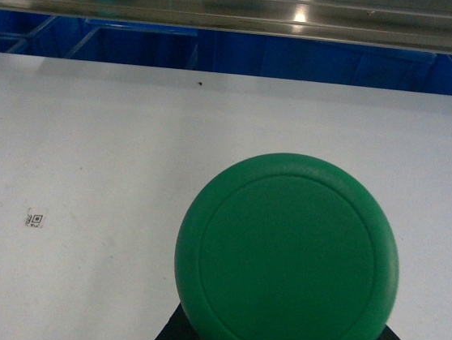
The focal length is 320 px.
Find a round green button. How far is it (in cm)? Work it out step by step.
Location: (287, 260)
Endpoints: (175, 266), (397, 266)
Span in the image = 397 - 175 = 222 px
True span: about 4.3 cm
Depth = focal length * true span / span in the image = 320 * 4.3 / 222 = 6.2 cm
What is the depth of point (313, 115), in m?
0.380
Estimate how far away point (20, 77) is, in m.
0.390
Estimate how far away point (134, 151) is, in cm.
33.4
